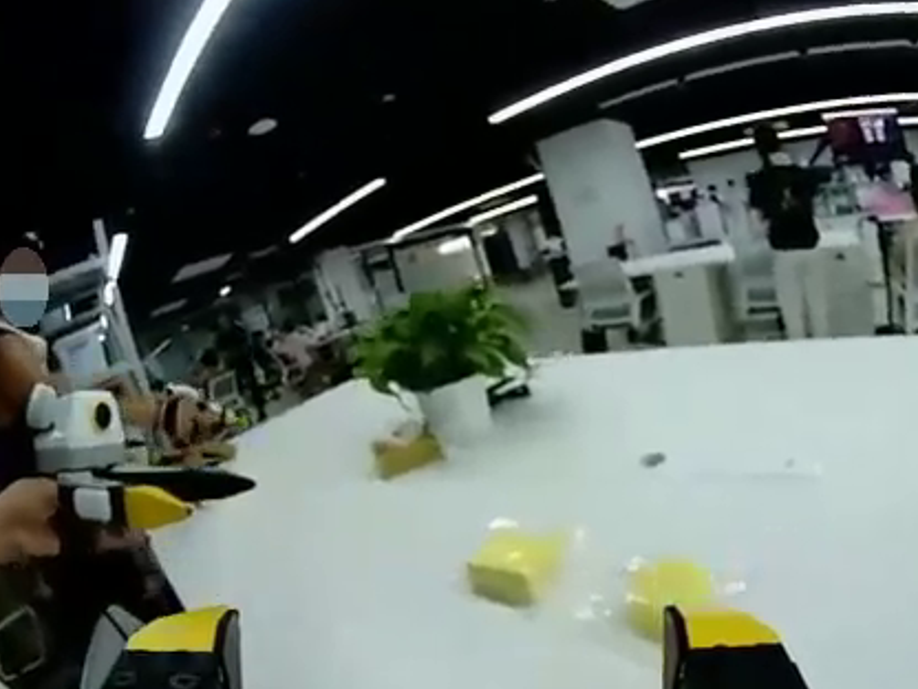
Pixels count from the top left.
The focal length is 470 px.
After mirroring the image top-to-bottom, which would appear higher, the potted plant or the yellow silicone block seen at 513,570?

The yellow silicone block.

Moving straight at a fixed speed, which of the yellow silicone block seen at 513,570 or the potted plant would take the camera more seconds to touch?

The potted plant.

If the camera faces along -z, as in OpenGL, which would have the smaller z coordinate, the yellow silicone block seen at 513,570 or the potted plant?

The potted plant.

